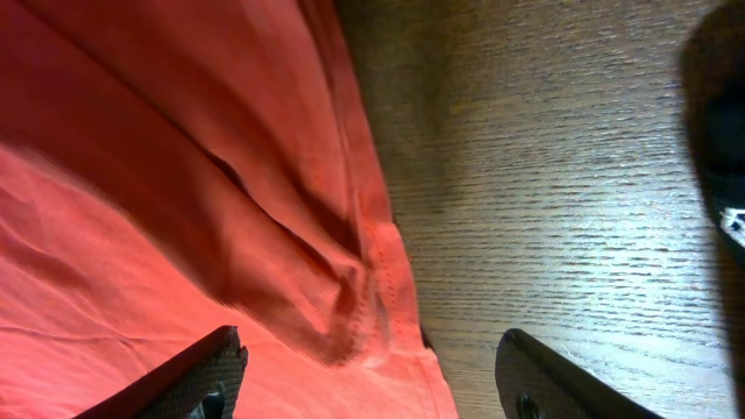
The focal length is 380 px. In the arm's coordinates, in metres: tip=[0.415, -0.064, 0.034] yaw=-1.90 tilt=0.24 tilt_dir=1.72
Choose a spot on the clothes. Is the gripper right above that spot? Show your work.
Clothes: at (175, 175)
Going straight down, the gripper lands at: (396, 248)
Error right in the image ≈ -0.078 m
Error up in the image ≈ 0.021 m
Image right, in the arm's axes = (cos(yaw), sin(yaw)) = (cos(-1.90), sin(-1.90)) = (-0.323, -0.946)
Image up, in the arm's axes = (-sin(yaw), cos(yaw)) = (0.946, -0.323)
Move = error right × image right + error up × image up = -0.078 × (-0.323, -0.946) + 0.021 × (0.946, -0.323) = (0.045, 0.067) m
New position = tip + move = (0.415, -0.064) + (0.045, 0.067) = (0.460, 0.003) m
Distance to move = √(0.045² + 0.067²) = 0.081 m
Lined up (within 0.02 m)? 0.081 ≥ 0.02, so no
